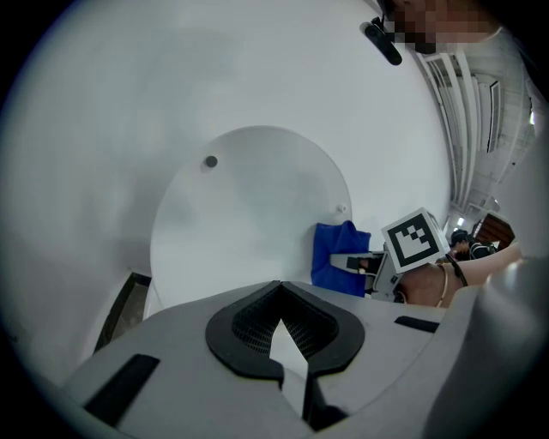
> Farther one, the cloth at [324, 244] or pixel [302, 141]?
the cloth at [324, 244]
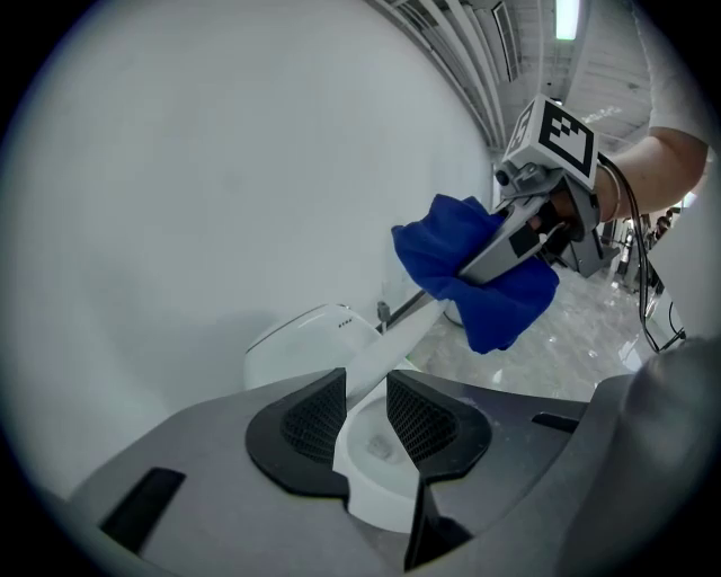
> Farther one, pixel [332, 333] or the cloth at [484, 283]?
pixel [332, 333]
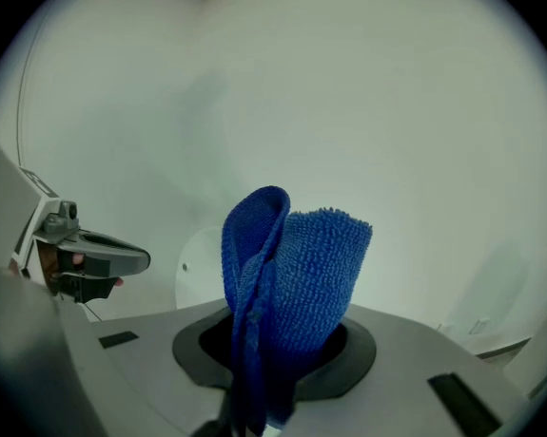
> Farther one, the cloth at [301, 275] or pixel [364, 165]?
pixel [364, 165]
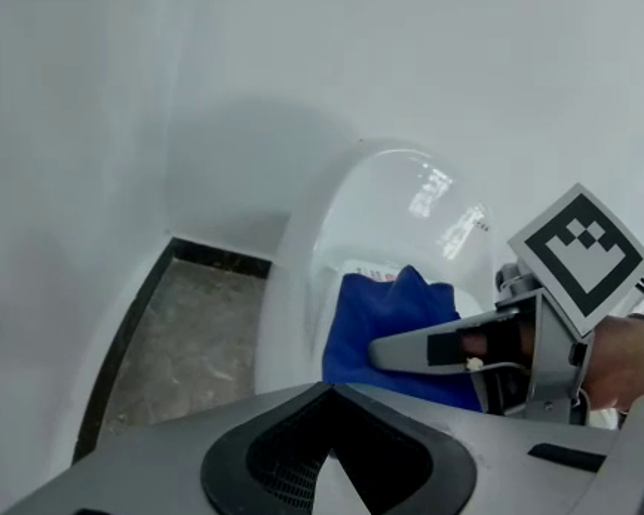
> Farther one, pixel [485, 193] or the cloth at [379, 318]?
pixel [485, 193]
